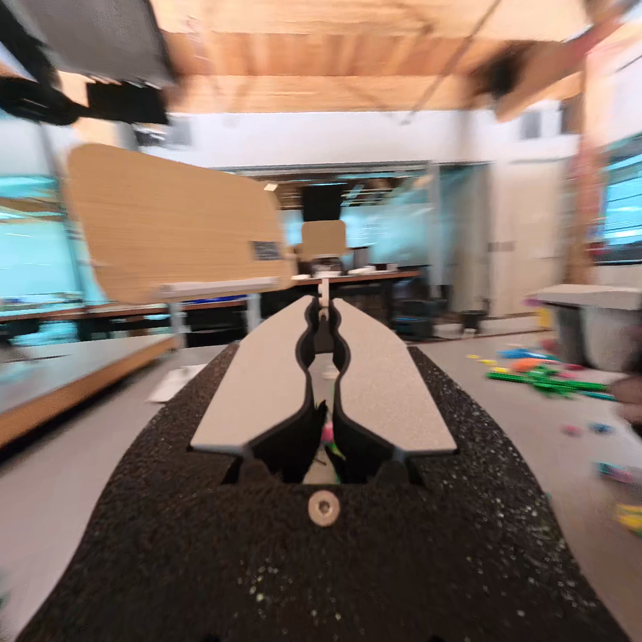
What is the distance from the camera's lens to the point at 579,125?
9.460 feet

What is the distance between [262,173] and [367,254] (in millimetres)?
2153

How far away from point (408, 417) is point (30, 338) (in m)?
4.248

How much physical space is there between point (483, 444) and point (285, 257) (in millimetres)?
541

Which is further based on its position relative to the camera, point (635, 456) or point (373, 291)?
point (373, 291)

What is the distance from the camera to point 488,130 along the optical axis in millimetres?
3974

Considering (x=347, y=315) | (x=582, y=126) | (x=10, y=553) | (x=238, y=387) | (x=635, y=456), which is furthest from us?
(x=582, y=126)

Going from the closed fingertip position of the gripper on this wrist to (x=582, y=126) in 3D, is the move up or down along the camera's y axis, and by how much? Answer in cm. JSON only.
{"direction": "up", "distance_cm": 204.4}

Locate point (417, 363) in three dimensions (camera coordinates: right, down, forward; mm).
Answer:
(32, 14, 88)

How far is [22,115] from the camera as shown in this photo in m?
1.461

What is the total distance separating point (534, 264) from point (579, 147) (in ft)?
6.331

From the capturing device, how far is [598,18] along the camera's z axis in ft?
8.551

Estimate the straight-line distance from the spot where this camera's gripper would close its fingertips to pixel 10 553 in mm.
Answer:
267

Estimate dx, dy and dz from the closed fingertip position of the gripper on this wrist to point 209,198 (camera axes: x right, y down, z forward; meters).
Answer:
(-0.198, -0.208, 0.335)

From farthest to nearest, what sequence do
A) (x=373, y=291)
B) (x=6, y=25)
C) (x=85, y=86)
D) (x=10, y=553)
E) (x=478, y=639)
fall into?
(x=373, y=291)
(x=85, y=86)
(x=6, y=25)
(x=10, y=553)
(x=478, y=639)

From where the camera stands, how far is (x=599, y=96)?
2768 mm

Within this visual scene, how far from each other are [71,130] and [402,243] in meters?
4.385

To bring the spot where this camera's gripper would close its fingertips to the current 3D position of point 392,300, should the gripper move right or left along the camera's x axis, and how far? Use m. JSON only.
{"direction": "right", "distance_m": 0.593}

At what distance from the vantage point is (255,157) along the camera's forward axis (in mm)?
3650

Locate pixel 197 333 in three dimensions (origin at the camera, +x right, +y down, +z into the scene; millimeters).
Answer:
(-1023, 104, 2225)

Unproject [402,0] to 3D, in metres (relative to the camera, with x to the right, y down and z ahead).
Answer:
(0.728, -2.876, 2.417)

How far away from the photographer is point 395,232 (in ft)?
13.665

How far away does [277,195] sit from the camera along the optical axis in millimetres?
3894

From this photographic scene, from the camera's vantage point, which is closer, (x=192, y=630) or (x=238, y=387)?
(x=192, y=630)

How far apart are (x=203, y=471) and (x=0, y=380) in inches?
22.67

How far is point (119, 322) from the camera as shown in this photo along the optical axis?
182.0 cm

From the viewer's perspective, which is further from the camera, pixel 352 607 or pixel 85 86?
pixel 85 86
